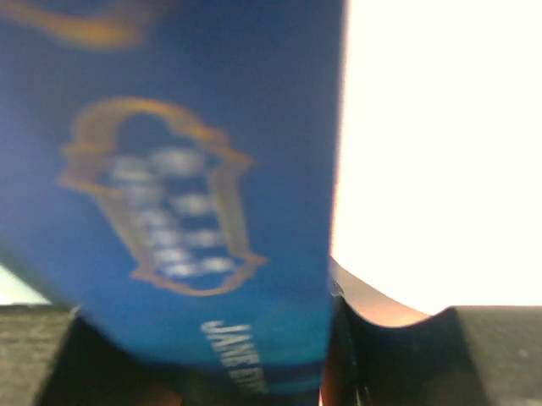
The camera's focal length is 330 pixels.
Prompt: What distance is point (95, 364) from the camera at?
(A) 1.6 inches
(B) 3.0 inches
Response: A

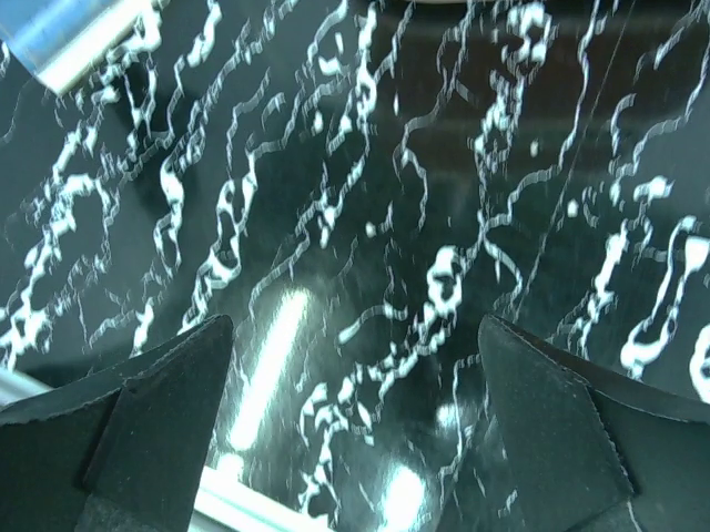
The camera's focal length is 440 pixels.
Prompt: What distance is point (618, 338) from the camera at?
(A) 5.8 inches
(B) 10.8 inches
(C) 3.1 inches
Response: B

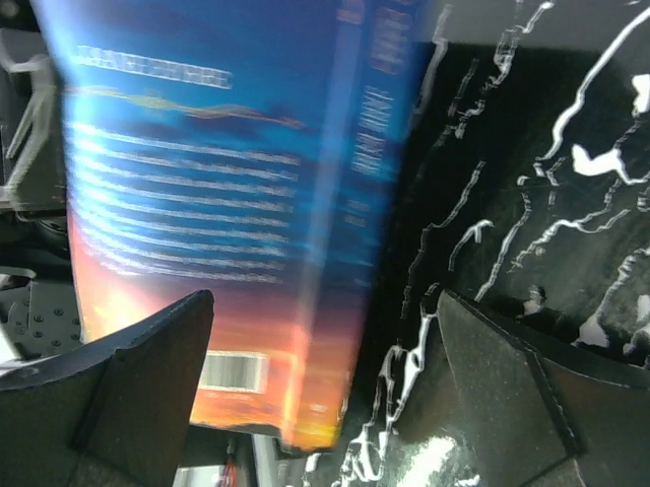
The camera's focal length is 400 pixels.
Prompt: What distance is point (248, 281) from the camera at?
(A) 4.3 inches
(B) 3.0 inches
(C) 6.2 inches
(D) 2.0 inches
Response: C

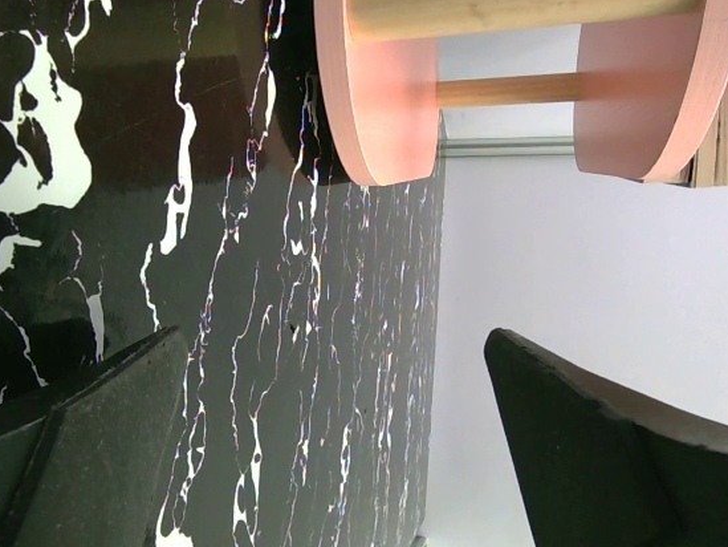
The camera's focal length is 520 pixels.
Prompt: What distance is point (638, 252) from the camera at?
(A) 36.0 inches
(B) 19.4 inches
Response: A

